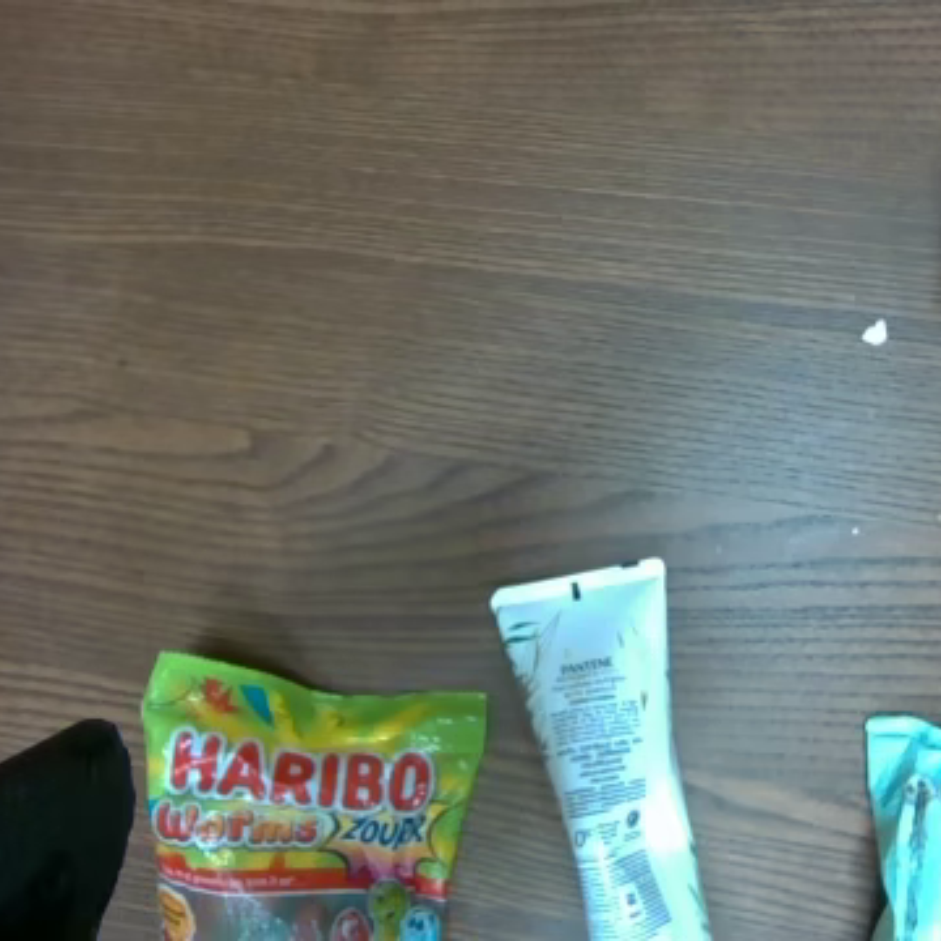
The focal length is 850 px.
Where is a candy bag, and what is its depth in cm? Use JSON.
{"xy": [309, 782], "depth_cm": 34.8}
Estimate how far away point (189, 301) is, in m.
0.404
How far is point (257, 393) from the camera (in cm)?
39.8
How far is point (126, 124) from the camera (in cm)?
41.3
